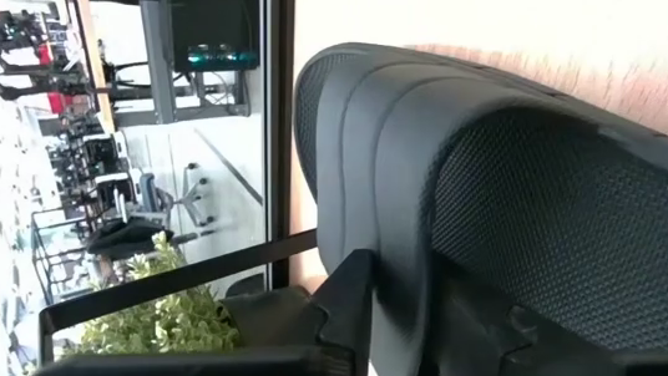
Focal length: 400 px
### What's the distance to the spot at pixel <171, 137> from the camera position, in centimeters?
448.5 centimeters

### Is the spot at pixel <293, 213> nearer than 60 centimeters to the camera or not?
Yes

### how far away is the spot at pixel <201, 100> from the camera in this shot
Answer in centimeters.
271.4 centimeters

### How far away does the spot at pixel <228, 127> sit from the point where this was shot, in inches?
123.0 inches

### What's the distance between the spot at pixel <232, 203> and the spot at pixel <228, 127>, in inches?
24.0 inches

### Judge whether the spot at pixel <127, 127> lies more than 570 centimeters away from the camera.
No

